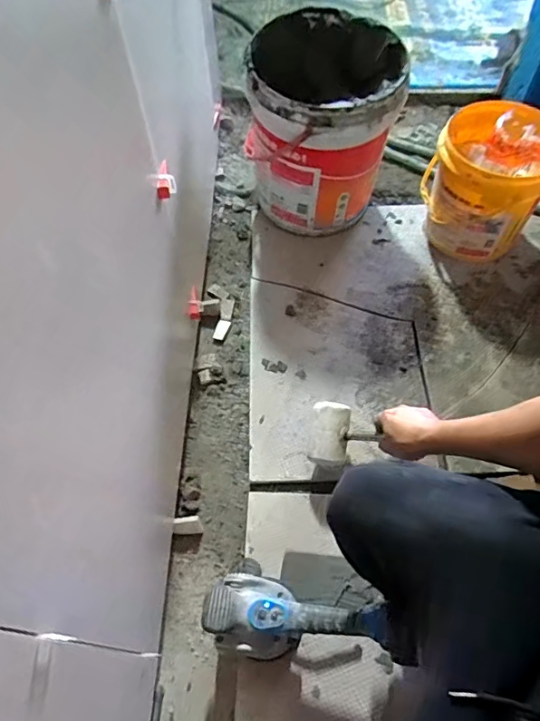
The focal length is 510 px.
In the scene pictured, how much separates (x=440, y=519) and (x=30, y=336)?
668mm

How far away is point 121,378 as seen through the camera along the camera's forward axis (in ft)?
2.921

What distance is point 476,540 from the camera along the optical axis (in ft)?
1.710

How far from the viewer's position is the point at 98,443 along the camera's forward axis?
850 millimetres

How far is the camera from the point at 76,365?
85.8cm

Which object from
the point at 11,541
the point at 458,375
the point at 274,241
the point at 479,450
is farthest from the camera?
the point at 274,241

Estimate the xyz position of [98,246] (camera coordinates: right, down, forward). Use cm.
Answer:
(-26.7, -17.7, 79.9)

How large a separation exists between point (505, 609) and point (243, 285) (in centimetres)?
81.8

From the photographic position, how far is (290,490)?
2.926 feet

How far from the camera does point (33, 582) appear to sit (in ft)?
2.436

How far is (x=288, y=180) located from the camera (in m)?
1.067

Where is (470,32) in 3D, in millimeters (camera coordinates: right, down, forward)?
(617, -1004, 1586)

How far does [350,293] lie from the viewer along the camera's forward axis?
1.115m

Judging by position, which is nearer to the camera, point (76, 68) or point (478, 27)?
point (76, 68)

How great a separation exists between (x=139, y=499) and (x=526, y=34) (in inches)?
58.73

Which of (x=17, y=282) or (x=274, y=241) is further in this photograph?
(x=274, y=241)

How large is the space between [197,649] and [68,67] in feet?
2.644

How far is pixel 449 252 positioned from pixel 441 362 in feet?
0.959

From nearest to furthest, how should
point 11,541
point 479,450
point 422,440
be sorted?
point 479,450
point 422,440
point 11,541

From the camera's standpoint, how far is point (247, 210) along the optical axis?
126.9cm

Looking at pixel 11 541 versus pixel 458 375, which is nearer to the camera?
pixel 11 541

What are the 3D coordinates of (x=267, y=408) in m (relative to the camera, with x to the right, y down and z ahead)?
(-0.004, 0.094, 0.978)

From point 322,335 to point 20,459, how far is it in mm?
602
